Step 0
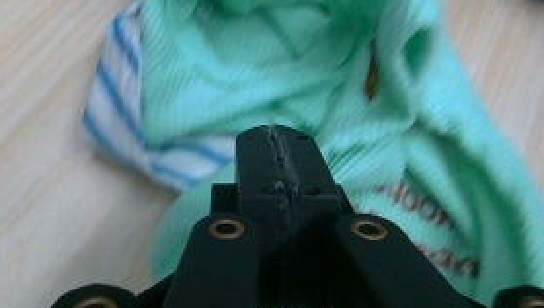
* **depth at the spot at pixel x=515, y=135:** 20 centimeters
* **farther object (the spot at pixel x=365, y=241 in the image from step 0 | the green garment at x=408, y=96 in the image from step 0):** the green garment at x=408, y=96 in the image from step 0
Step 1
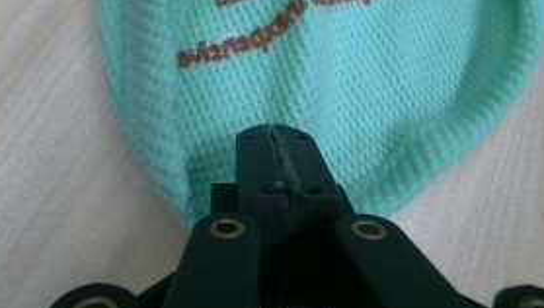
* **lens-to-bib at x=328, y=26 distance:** 13 centimeters
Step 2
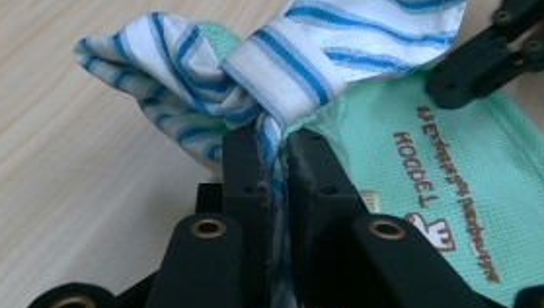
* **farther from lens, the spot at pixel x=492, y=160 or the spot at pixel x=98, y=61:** the spot at pixel x=492, y=160
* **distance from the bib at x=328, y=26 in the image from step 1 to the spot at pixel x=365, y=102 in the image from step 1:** 3 centimeters
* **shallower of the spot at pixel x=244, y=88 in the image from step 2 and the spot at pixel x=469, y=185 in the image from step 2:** the spot at pixel x=244, y=88 in the image from step 2
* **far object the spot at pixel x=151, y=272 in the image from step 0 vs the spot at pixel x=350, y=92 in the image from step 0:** the spot at pixel x=350, y=92 in the image from step 0
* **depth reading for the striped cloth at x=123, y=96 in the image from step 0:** 15 centimeters
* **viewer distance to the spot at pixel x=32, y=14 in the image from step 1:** 11 centimeters
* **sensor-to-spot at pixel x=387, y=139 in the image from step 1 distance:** 11 centimeters
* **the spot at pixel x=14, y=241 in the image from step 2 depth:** 19 centimeters
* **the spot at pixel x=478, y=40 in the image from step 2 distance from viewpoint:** 22 centimeters
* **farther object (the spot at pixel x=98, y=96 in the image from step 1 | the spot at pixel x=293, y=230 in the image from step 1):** the spot at pixel x=98, y=96 in the image from step 1
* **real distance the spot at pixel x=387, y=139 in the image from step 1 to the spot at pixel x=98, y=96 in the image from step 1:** 8 centimeters
